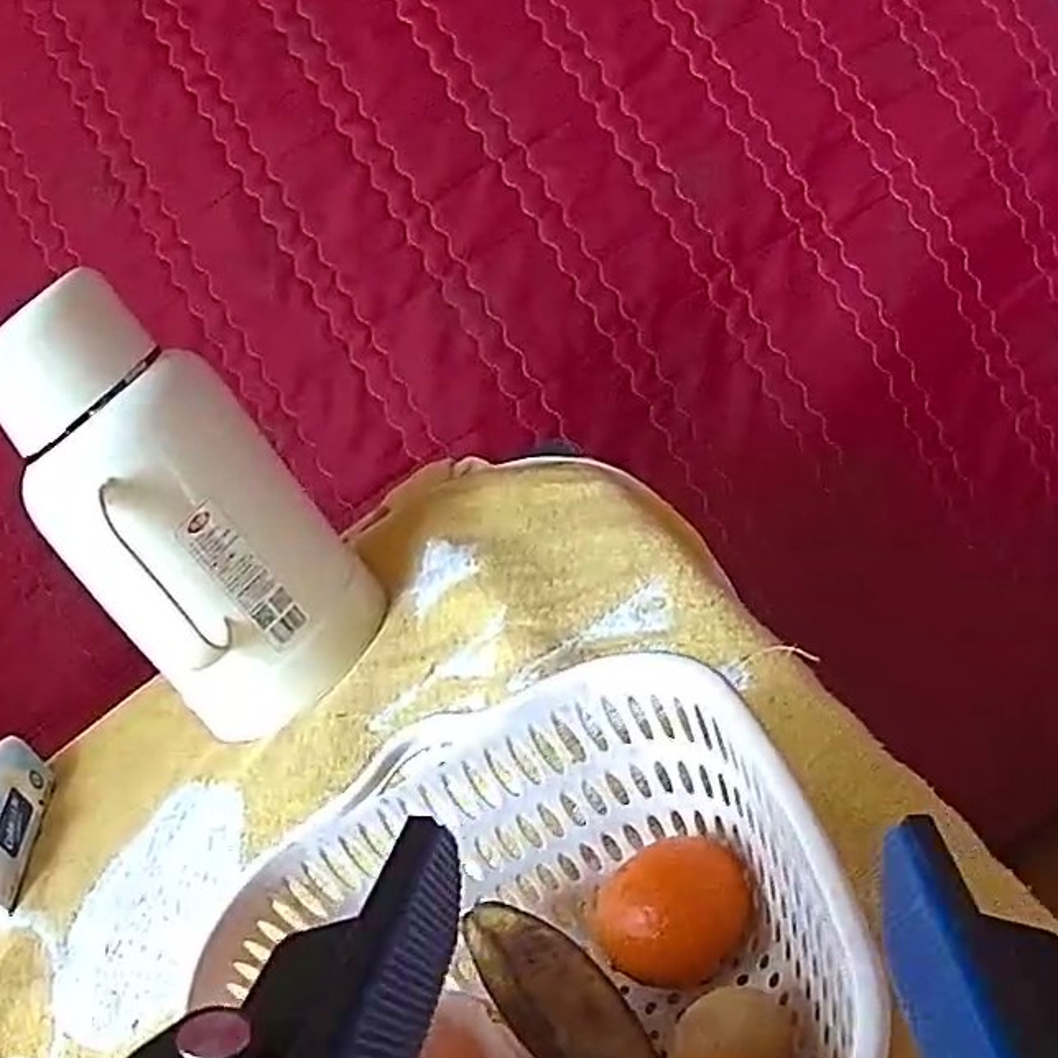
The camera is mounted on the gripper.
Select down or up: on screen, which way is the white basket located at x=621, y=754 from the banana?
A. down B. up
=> B
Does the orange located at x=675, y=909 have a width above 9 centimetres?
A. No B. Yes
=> A
